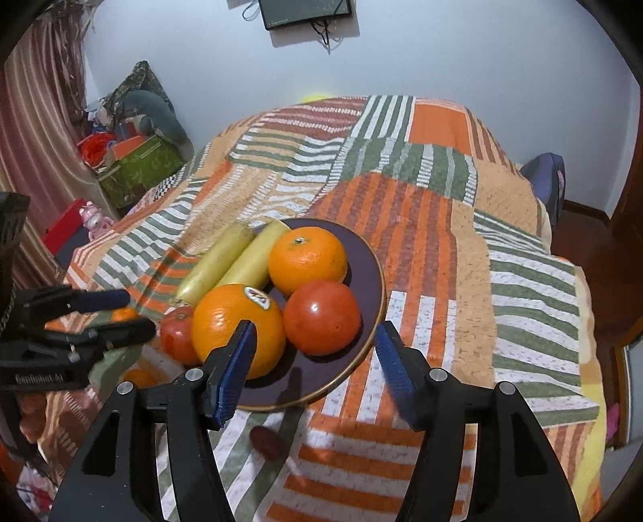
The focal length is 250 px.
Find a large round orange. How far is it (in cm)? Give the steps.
Pixel: (306, 254)
Edges: (268, 268), (343, 248)
Apparent size = √((343 - 268)² + (268 - 248)²) = 78 px
True size ≈ 6.2 cm
Depth = focal length × true size / apparent size = 250 × 6.2 / 78 = 19.9 cm
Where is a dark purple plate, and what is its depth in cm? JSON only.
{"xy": [300, 379], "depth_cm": 15.4}
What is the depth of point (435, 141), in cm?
34.6
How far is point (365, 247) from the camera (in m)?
0.21
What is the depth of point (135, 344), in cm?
12.4
